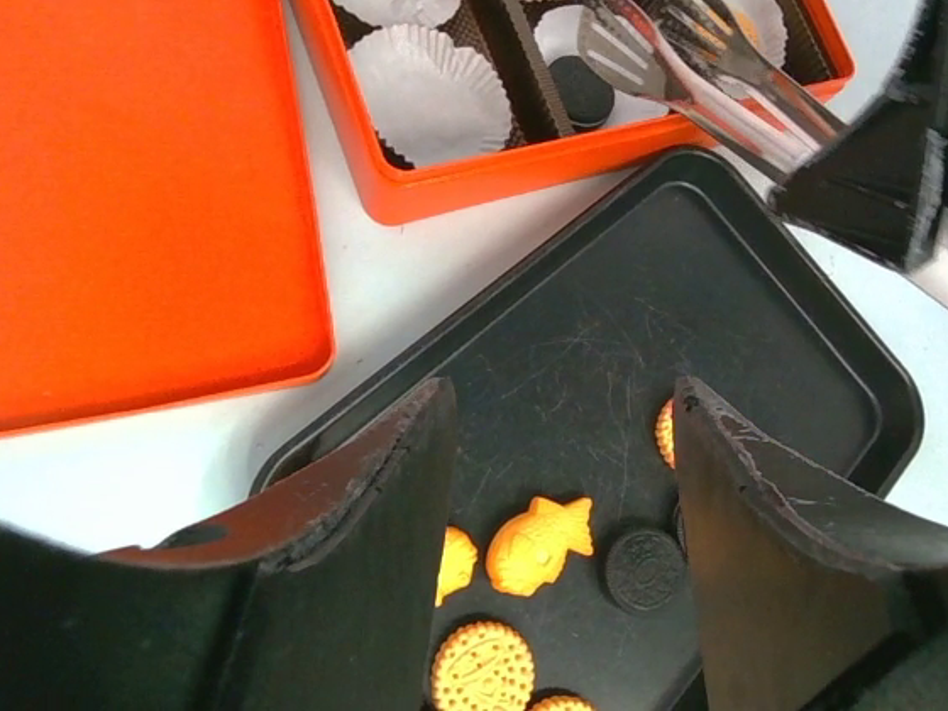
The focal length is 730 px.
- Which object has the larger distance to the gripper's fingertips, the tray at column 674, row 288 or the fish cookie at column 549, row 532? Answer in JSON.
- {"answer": "tray"}
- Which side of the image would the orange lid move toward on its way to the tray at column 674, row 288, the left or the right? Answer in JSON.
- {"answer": "right"}
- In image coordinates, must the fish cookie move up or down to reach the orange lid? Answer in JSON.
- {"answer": "up"}
